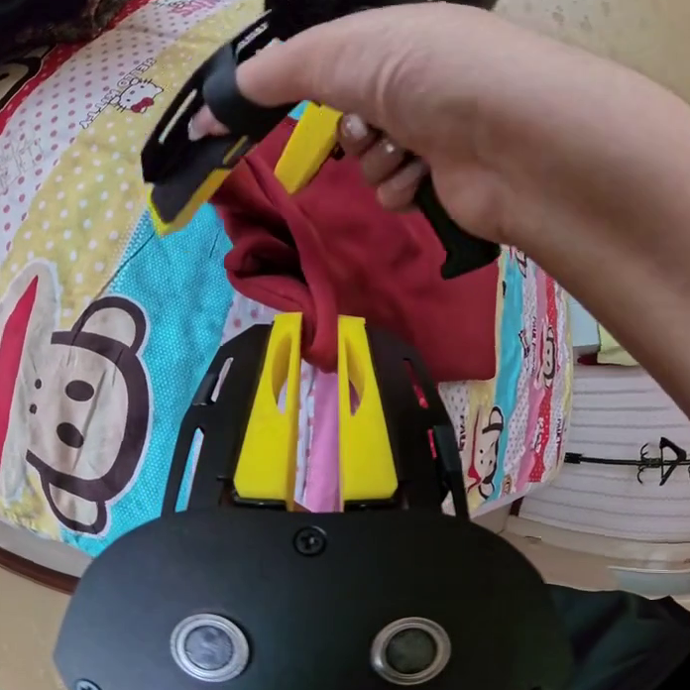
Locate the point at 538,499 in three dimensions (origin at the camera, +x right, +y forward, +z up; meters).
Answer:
(1.734, 1.954, -1.386)

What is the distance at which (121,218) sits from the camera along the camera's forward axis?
0.181 m

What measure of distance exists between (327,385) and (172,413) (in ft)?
0.511

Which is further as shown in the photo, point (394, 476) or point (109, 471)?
point (109, 471)

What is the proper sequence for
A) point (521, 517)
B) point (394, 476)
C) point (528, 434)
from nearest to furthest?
point (394, 476)
point (528, 434)
point (521, 517)

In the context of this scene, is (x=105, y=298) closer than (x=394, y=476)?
No

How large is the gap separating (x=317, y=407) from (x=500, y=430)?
466 mm

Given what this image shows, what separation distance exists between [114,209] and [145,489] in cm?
24.2

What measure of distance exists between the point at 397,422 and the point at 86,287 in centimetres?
25.2

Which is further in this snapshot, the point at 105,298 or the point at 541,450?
the point at 541,450

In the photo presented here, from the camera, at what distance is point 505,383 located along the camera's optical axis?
1.853 feet

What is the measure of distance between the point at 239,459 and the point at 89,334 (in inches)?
8.16

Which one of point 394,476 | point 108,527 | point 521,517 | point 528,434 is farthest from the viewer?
point 521,517

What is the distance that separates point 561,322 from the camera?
0.857 metres

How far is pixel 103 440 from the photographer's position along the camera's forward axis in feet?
0.540

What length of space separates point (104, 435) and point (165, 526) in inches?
7.75

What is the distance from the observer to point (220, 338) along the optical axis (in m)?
0.237

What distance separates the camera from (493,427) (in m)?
0.529

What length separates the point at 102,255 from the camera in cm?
17.3

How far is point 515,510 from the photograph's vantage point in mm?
2136

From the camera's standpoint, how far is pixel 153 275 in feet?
0.665

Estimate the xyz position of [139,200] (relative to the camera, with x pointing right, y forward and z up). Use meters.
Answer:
(-0.188, 0.190, 0.130)

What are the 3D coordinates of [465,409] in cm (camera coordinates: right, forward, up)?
(21.2, 46.4, -11.5)
